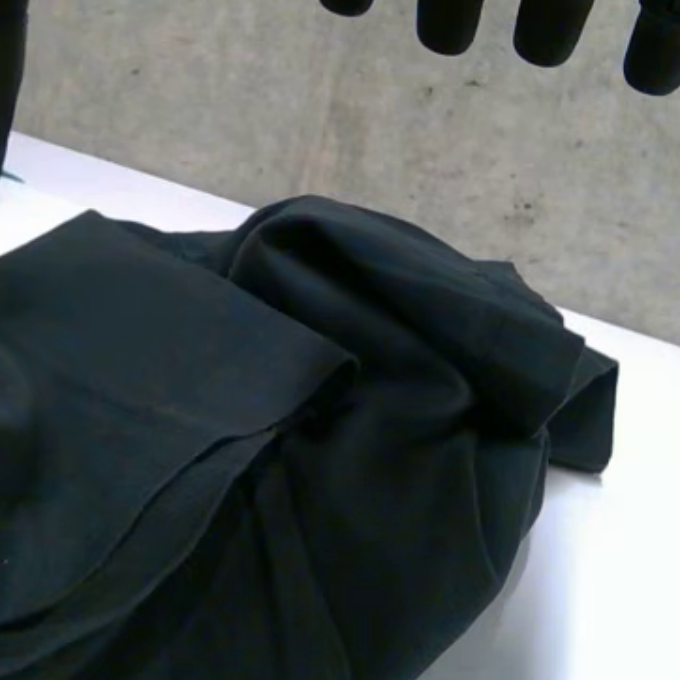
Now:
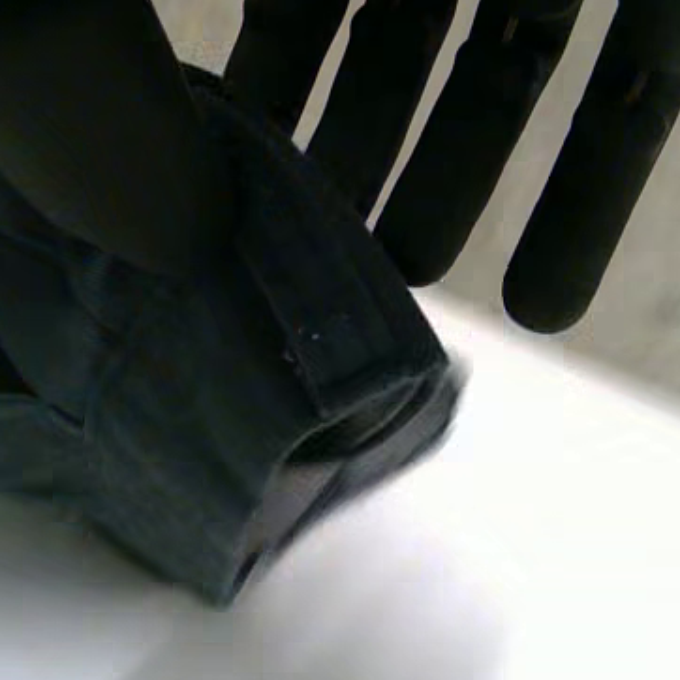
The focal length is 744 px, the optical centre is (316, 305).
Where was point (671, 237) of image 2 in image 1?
[517, 146]
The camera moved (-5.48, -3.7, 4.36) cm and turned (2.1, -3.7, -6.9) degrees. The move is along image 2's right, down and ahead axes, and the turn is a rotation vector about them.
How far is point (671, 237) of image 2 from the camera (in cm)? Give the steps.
Match in image 1: (517, 146)
Lens distortion: small
Corrected for the turn = (517, 146) rotated by (-2.1, 3.7, 6.9) degrees = (584, 200)
Disparity in x = 584 - 671 = -87 px
Pixels from centre = 584 - 316 = 268 px
Depth = (focal length × move right - pixels from centre × move ahead) / disparity = (744 × (-5.48) - 268 × 4.36) / (-87) = (-4077.12 - 1168.48) / (-87) = -5245.6 / (-87) = 60.3 cm
